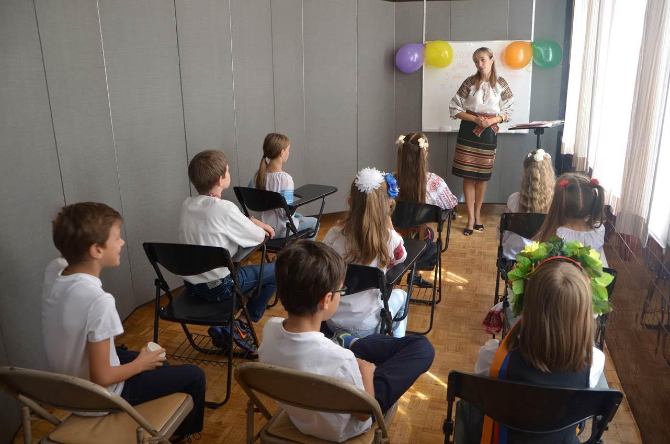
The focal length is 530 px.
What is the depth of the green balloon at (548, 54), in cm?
528.5
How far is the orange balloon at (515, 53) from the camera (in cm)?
534.4
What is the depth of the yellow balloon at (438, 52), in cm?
552.3
